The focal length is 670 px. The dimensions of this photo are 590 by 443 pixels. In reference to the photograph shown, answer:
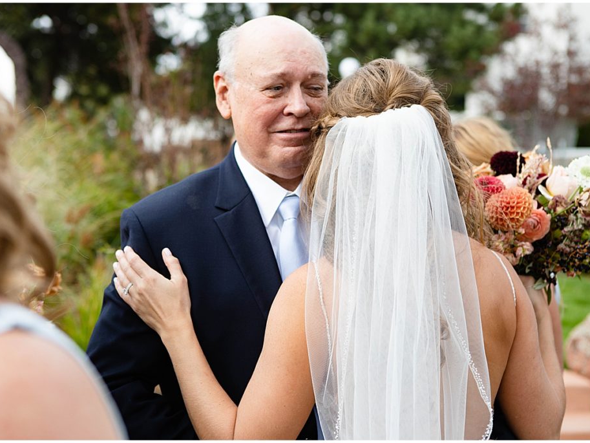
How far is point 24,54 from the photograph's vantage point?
49.6ft

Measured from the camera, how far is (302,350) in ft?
7.20

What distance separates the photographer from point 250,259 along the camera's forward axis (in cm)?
275

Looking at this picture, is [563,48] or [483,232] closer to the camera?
[483,232]

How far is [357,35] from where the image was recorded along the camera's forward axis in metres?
15.3

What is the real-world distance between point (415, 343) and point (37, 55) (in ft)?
49.6

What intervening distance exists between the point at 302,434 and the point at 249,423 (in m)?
0.41

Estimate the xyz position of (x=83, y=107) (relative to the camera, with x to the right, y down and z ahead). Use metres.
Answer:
(-5.05, -2.73, 16.00)

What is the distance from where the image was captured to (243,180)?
9.65 ft

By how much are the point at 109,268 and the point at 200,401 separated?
387 centimetres

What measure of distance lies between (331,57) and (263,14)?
1.68 metres

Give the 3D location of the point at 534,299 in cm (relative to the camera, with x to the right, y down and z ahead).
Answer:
(106, 35, 297)

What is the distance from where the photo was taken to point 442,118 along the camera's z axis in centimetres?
242

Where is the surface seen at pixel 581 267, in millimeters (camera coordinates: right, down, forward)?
(1249, 200, 2917)

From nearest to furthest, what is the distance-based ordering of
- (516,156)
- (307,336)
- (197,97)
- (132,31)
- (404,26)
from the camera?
(307,336) → (516,156) → (132,31) → (197,97) → (404,26)

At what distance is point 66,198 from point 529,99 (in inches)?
486

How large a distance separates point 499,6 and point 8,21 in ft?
37.8

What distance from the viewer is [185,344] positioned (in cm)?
252

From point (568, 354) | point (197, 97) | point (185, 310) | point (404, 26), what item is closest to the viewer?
point (185, 310)

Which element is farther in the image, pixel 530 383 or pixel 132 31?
pixel 132 31

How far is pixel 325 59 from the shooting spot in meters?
2.99

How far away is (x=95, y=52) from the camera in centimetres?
1543

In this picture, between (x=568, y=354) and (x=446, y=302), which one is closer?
(x=446, y=302)
